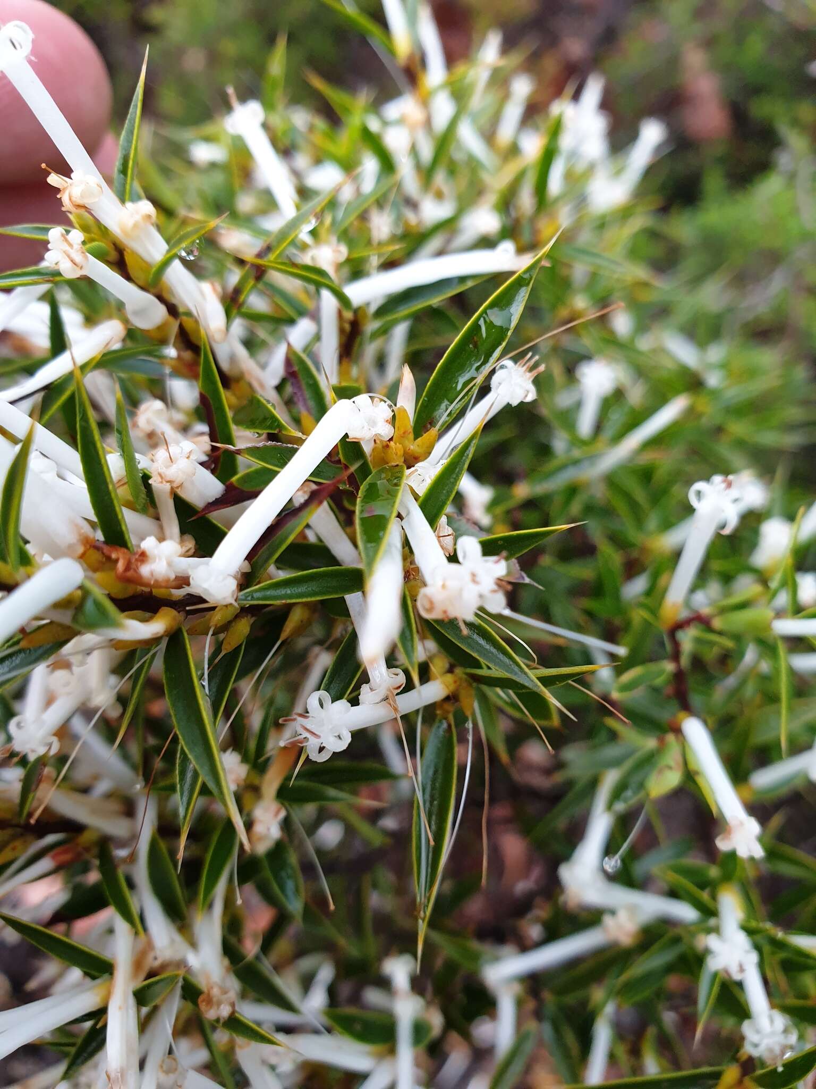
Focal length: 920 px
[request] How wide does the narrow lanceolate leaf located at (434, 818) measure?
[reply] Roughly 0.003 m
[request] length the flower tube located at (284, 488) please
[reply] Roughly 0.018 m
